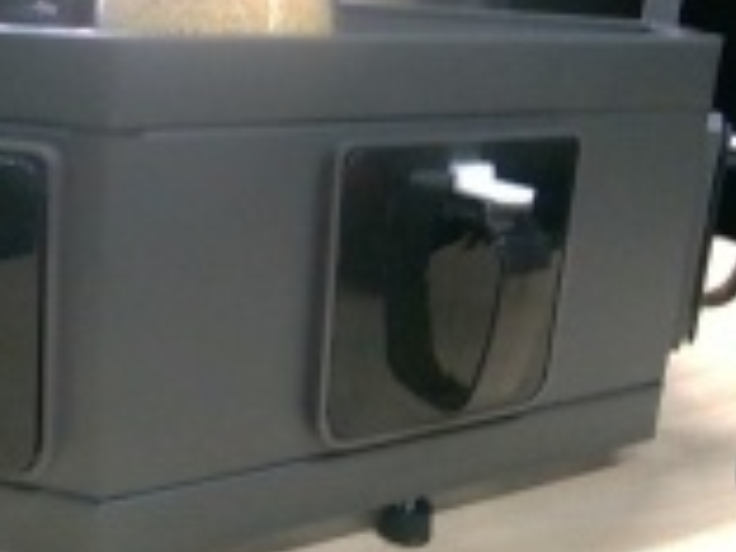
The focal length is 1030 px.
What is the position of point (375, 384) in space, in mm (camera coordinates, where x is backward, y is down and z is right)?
(-316, 32, 0)

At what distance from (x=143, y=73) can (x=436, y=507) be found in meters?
0.20

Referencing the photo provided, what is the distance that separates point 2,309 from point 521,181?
6.36 inches

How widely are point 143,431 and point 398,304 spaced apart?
0.281ft

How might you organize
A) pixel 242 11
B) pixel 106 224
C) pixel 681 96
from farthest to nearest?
pixel 681 96 > pixel 242 11 > pixel 106 224

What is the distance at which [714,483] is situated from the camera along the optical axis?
0.41 meters

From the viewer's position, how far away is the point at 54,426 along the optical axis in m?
0.27

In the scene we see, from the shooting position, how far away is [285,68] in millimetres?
268

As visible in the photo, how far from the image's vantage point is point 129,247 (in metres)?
0.26

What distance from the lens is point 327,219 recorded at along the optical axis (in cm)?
29.1

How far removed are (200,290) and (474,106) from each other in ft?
0.33

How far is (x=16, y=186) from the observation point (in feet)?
0.81

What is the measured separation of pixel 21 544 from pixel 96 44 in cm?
14.2

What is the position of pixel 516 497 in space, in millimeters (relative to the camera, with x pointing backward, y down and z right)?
(-386, 78, 50)

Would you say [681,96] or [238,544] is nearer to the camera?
[238,544]

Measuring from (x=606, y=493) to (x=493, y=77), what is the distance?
166mm

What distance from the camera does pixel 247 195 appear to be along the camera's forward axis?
0.27 metres

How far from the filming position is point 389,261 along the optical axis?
1.004ft

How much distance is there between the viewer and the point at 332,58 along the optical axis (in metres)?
0.28

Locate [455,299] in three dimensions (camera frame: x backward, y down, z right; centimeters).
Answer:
(-31.2, 0.7, 2.3)

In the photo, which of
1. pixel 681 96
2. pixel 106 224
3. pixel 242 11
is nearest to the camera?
pixel 106 224
